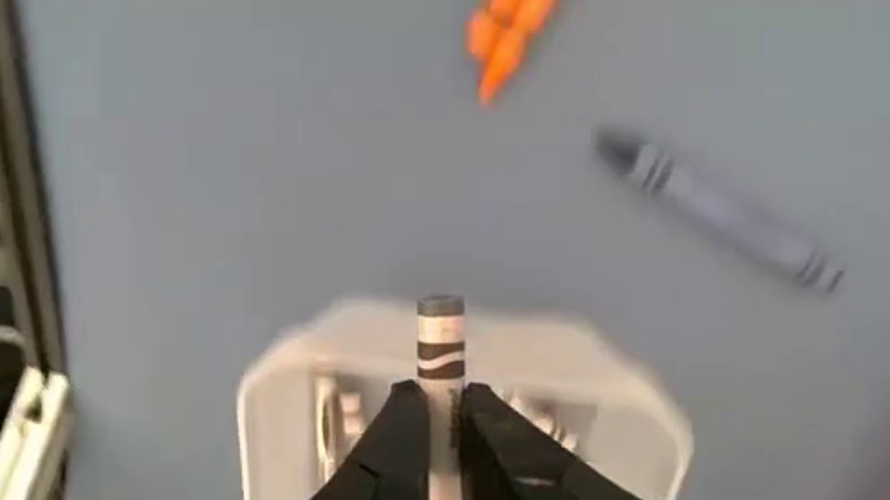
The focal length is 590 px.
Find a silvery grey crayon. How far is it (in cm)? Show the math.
Location: (719, 210)
Opposite edges: (596, 135), (839, 282)
Apparent span = √((839 − 596)² + (282 − 135)²) = 284 px
Physical span ≈ 9.7 cm
Distance from the camera = focal length × physical span ÷ apparent span = 590 × 9.7 ÷ 284 = 20.2 cm
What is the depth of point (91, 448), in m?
0.286
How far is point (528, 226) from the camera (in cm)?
20.5
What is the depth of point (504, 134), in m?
0.193
